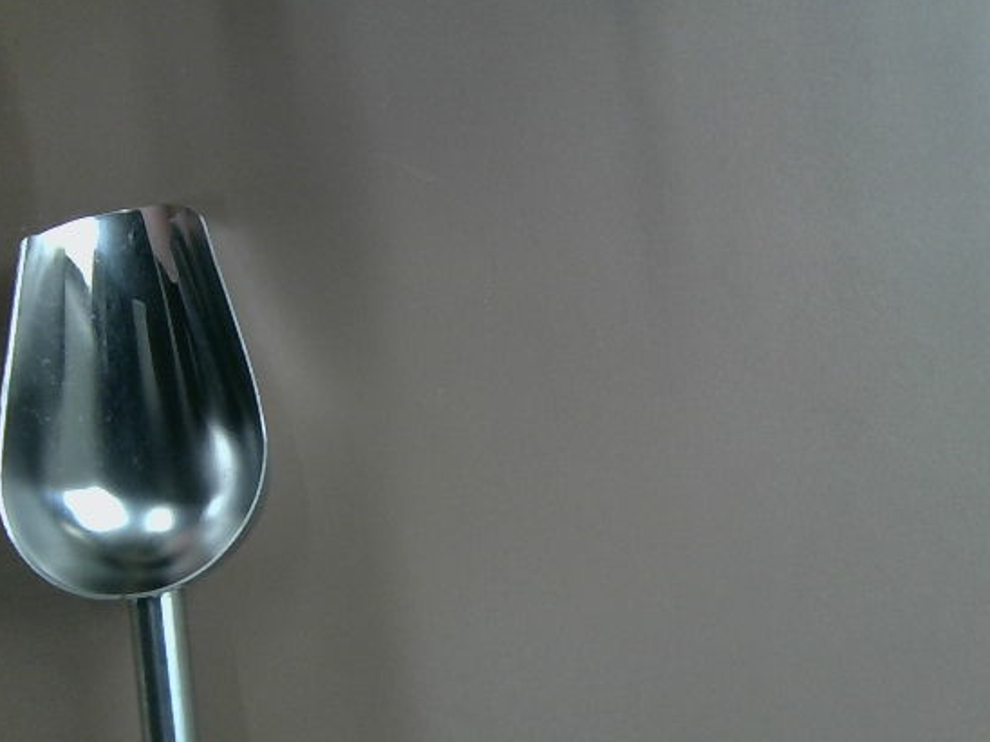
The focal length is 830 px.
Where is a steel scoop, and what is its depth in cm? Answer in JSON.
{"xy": [129, 434], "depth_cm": 31.3}
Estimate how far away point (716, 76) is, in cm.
33.2
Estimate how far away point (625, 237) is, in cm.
33.4
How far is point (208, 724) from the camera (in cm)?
34.1
